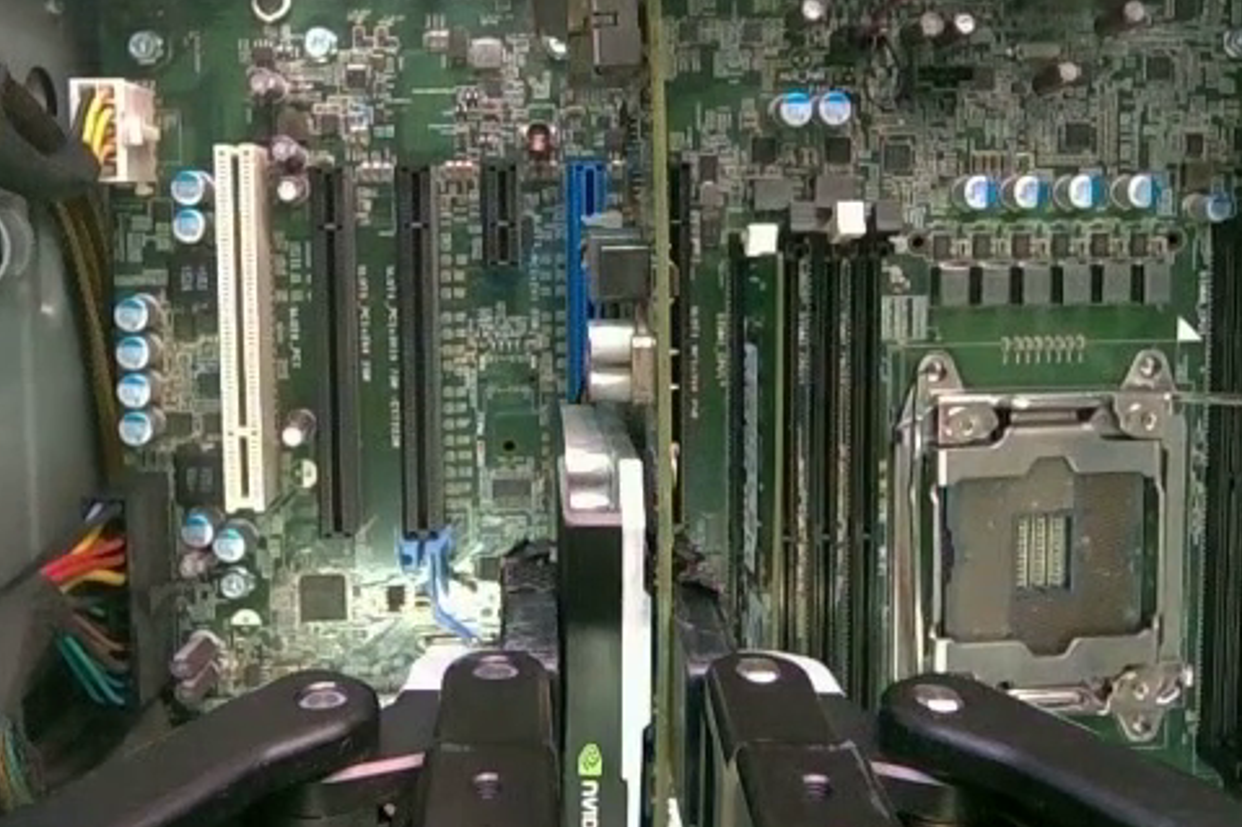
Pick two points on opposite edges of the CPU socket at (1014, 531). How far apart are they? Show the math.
Physical size ≈ 7.2 cm
Endpoints: (920, 533), (1184, 530)
Size in the image = √((1184 - 920)² + (533 - 530)²) = 264 px
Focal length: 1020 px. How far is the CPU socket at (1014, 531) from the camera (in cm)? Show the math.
Depth = focal length × physical size / size in the image = 1020 × 7.2 / 264 = 27.8 cm
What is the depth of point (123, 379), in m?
0.247
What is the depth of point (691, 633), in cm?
12.7
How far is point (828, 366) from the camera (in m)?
0.258
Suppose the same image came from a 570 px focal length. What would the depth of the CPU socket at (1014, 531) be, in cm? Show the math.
Depth = focal length × physical size / size in the image = 570 × 7.2 / 264 = 15.5 cm
